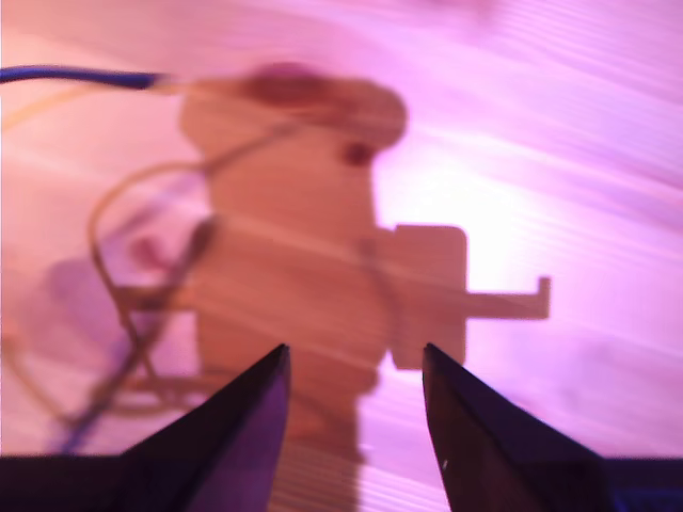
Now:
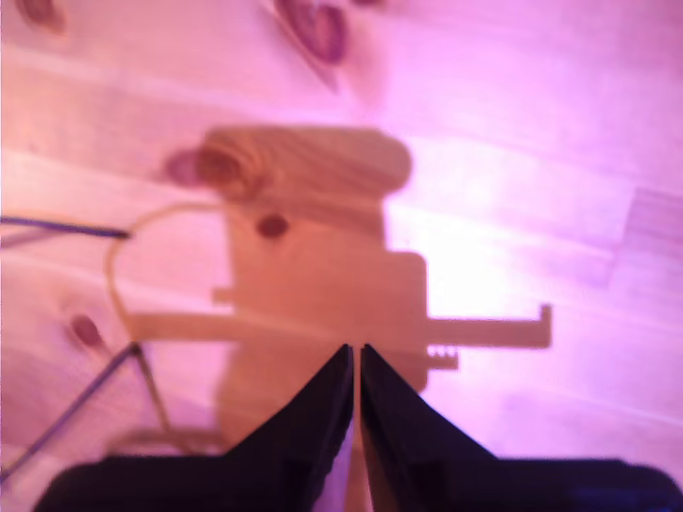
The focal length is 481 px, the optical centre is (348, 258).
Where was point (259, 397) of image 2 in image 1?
[316, 330]
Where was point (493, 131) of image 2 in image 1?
[589, 56]
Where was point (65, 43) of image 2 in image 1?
out of view
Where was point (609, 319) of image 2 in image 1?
out of view
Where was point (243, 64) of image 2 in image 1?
out of view
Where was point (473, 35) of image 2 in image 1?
out of view
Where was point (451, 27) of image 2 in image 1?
out of view
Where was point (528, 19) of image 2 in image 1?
out of view
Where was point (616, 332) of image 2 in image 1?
out of view
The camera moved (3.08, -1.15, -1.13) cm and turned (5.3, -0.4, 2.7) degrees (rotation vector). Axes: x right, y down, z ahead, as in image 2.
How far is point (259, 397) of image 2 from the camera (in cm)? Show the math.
Same point in image 1: (316, 330)
Lens distortion: small
Corrected for the turn = (316, 330) rotated by (-5.3, 0.4, -2.7) degrees = (323, 378)
Shift in x = 323 - 259 = 64 px
Pixels from centre = 323 - 348 = -25 px
Depth = (focal length · move right - pixels from centre · move ahead) / shift = (481 · 3.08 - (-25) · (-1.13)) / 64 = (1481.48 - 28.25) / 64 = 1453.23 / 64 = 22.7 cm
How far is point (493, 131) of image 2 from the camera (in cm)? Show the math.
Same point in image 1: (589, 56)
Lens distortion: small
Corrected for the turn = (589, 56) rotated by (-5.3, 0.4, -2.7) degrees = (576, 95)
Shift in x = 576 - 493 = 83 px
Pixels from centre = 576 - 348 = 228 px
Depth = (focal length · move right - pixels from centre · move ahead) / shift = (481 · 3.08 - 228 · (-1.13)) / 83 = (1481.48 - (-257.64)) / 83 = 1739.12 / 83 = 21.0 cm
